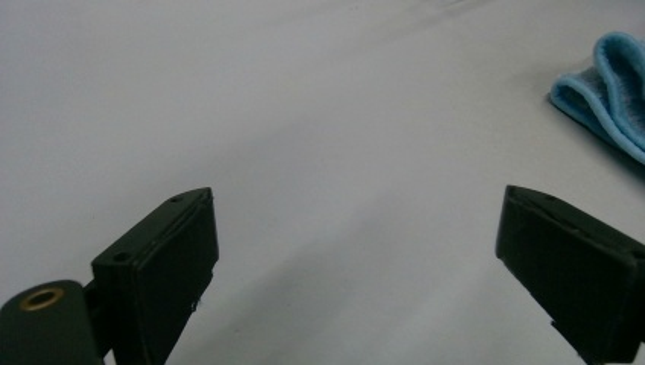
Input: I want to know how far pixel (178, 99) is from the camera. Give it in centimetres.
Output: 19.9 cm, roughly.
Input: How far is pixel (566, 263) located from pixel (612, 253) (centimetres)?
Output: Roughly 1.1 cm.
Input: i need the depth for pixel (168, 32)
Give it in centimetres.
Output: Estimated at 23.8 cm.
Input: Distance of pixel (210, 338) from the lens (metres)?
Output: Roughly 0.124 m.
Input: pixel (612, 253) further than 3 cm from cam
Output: yes
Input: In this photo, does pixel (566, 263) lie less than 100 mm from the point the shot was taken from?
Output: yes
